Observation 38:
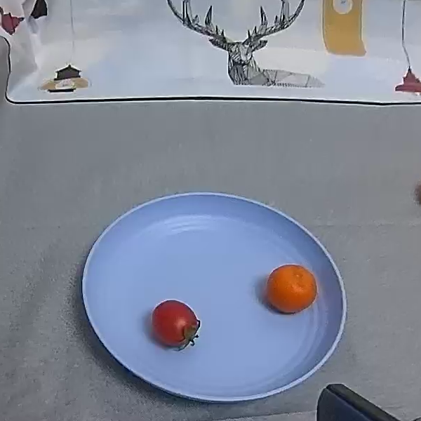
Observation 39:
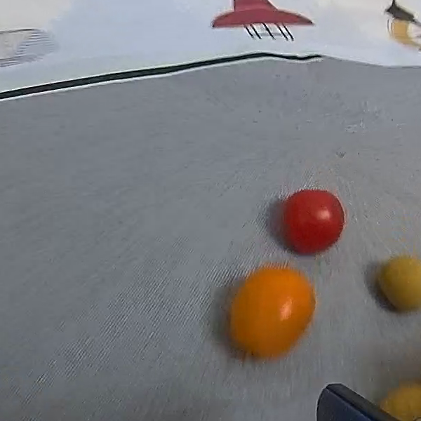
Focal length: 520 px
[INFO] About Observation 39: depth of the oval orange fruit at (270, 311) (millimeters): 206
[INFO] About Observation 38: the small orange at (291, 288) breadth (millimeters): 41
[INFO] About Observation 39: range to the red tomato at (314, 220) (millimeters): 235
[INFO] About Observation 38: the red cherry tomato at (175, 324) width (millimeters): 34
